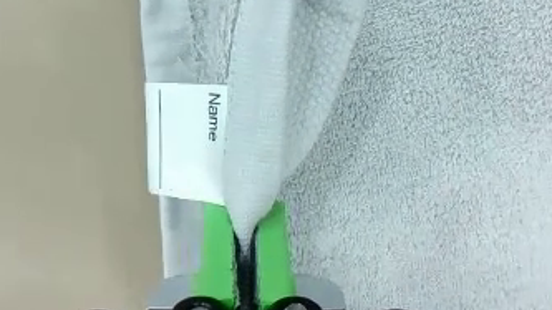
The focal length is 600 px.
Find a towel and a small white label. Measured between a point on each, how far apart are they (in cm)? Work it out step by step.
Towel: pixel (431, 85), depth ≈ 17.6 cm
Small white label: pixel (184, 113), depth ≈ 14.2 cm
Gap in the image plane ≈ 7.2 cm
Depth gap = 17.6 - 14.2 = 3.4 cm
Total distance = √(gap in the image plane² + depth gap²) = √(7.2² + 3.4²) = 8.0 cm
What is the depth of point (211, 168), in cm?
14.0
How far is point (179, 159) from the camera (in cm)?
14.4
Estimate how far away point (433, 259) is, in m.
0.178
